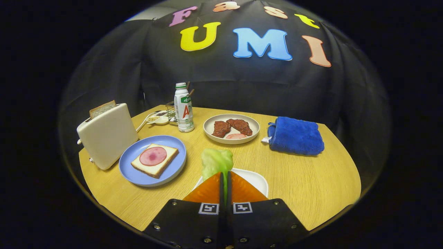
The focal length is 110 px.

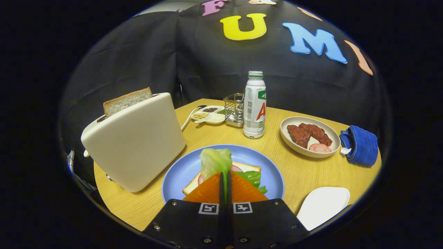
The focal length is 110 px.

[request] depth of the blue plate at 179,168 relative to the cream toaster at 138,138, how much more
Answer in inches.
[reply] ~2.0 inches.
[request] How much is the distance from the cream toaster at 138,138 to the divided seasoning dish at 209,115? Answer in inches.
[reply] ~12.4 inches.
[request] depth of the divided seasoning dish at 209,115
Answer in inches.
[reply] ~17.6 inches.
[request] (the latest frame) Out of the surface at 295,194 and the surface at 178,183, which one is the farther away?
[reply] The surface at 178,183.
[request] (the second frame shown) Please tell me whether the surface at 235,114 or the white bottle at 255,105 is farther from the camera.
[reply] The surface at 235,114.
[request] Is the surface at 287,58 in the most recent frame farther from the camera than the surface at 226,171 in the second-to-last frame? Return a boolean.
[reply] True
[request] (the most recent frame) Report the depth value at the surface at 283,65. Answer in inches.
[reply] ~16.6 inches.
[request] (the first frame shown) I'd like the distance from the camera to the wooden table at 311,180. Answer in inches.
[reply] ~7.4 inches.
